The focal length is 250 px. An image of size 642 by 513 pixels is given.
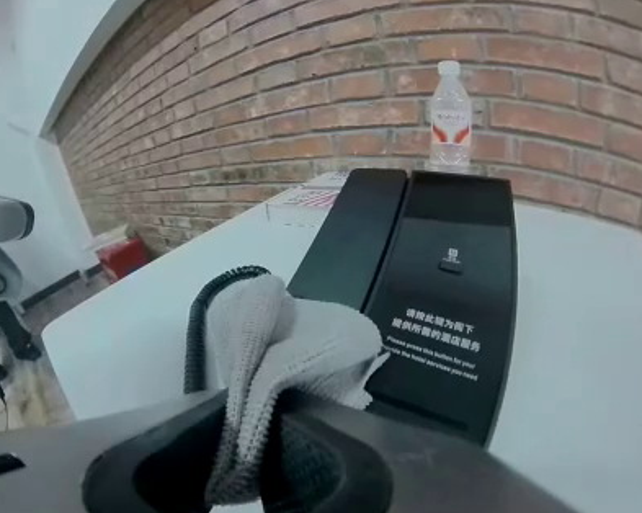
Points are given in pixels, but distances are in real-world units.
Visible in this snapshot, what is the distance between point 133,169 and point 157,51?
57.4cm

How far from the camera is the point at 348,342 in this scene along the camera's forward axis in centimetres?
10.7

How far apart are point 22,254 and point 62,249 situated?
0.41 meters

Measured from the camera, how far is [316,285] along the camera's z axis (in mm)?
148

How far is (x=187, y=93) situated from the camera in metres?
0.62

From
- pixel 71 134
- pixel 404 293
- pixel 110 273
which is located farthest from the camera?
pixel 71 134

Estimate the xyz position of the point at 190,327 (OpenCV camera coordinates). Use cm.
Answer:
(-10.1, 5.8, 17.2)

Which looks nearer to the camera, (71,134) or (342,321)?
(342,321)

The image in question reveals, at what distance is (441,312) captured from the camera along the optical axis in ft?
0.39

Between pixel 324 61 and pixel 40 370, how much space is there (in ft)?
6.54

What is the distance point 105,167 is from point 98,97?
417 millimetres

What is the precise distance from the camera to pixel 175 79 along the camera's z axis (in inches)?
23.94

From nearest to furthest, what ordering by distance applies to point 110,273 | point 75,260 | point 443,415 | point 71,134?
point 443,415 → point 110,273 → point 71,134 → point 75,260

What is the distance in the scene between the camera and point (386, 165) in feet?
1.74

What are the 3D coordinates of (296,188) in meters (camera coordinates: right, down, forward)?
(-0.043, -0.128, 0.461)

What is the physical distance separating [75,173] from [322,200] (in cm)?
221.5

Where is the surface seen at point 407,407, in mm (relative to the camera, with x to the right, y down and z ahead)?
(40, 62, 98)

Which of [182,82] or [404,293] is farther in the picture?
[182,82]

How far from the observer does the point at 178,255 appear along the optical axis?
1.034 feet

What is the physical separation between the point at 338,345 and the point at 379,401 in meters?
0.04

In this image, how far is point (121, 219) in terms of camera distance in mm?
1205

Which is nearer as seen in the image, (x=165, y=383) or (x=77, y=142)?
(x=165, y=383)

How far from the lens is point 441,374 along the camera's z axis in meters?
0.10
